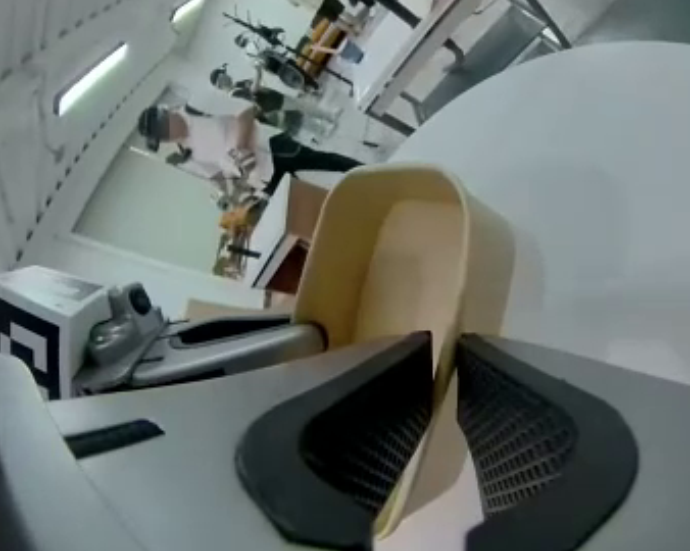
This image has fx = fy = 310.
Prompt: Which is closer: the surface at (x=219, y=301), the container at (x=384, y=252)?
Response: container at (x=384, y=252)

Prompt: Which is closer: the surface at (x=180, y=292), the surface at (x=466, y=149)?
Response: surface at (x=466, y=149)

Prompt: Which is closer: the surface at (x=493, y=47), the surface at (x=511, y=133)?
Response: surface at (x=511, y=133)

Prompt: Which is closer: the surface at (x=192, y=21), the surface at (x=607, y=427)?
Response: surface at (x=607, y=427)

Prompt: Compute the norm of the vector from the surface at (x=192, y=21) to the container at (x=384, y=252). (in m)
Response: 6.648

